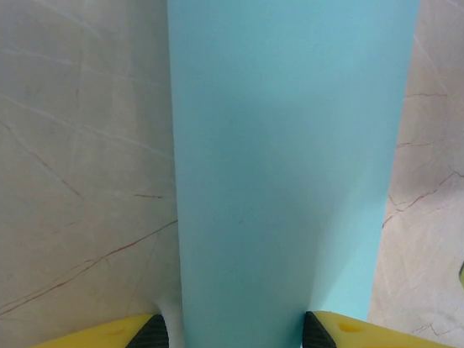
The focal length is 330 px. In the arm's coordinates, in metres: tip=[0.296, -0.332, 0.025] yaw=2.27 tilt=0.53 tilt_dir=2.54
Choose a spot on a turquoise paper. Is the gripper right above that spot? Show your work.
Turquoise paper: at (288, 87)
Spot straight below the gripper: (229, 326)
Gap right in the image: about 0.017 m
Gap up in the image: about 0.064 m
Image right, in the arm's axes = (cos(yaw), sin(yaw)) = (cos(2.27), sin(2.27)) = (-0.644, 0.765)
Image up, in the arm's axes = (-sin(yaw), cos(yaw)) = (-0.765, -0.644)
Move = gap right * image right + gap up * image up = 0.017 * (-0.644, 0.765) + 0.064 * (-0.765, -0.644) = (-0.060, -0.028) m
New position = tip + move = (0.296, -0.332) + (-0.060, -0.028) = (0.236, -0.360) m
Distance to move = sqrt((-0.060)^2 + (-0.028)^2) = 0.066 m
Lined up (within 0.02 m)? 0.066 >= 0.02, so no
